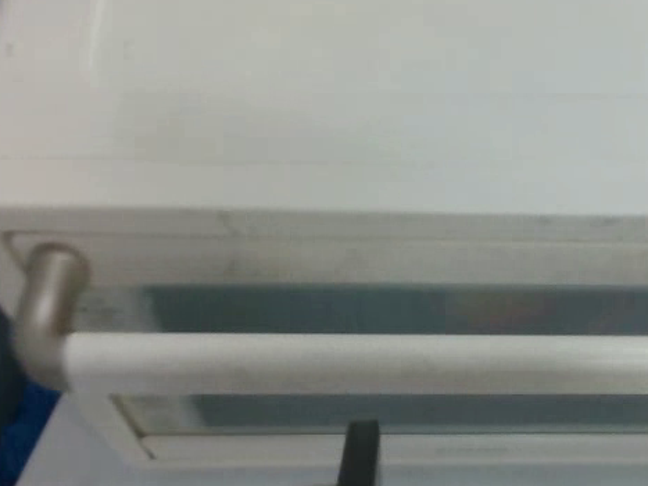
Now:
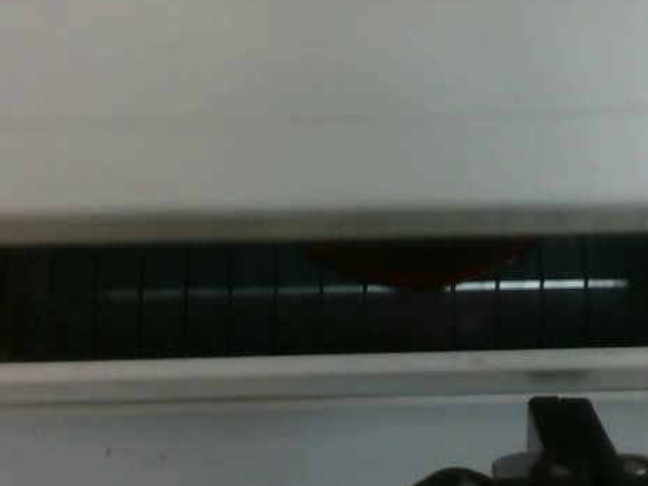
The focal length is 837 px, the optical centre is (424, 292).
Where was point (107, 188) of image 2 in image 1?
[464, 200]
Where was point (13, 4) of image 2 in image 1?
[397, 103]
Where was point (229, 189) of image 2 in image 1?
[534, 203]
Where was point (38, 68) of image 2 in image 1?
[416, 137]
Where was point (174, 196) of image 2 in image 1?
[503, 206]
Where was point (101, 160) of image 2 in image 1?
[459, 186]
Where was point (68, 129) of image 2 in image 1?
[438, 169]
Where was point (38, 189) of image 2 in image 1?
[425, 200]
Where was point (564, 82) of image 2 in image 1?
out of view
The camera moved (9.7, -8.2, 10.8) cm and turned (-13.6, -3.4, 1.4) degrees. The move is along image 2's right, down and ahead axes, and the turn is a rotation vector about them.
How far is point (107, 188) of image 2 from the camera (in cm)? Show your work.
In image 1: (464, 200)
Lens distortion: small
With the camera's turn undone = (464, 200) rotated by (13.6, 3.4, -1.4) degrees = (513, -13)
Shift in x = 513 - 107 = 406 px
Pixels from centre = 513 - 424 = 89 px
Depth = (focal length · move right - pixels from centre · move ahead) / shift = (837 · 9.7 - 89 · 10.8) / 406 = (8118.9 - 961.2) / 406 = 7157.7 / 406 = 17.6 cm
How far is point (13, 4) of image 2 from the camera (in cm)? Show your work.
In image 1: (397, 103)
Lens distortion: small
With the camera's turn undone = (397, 103) rotated by (13.6, 3.4, -1.4) degrees = (439, -122)
Shift in x = 439 - 13 = 426 px
Pixels from centre = 439 - 424 = 15 px
Depth = (focal length · move right - pixels from centre · move ahead) / shift = (837 · 9.7 - 15 · 10.8) / 426 = (8118.9 - 162) / 426 = 7956.9 / 426 = 18.7 cm
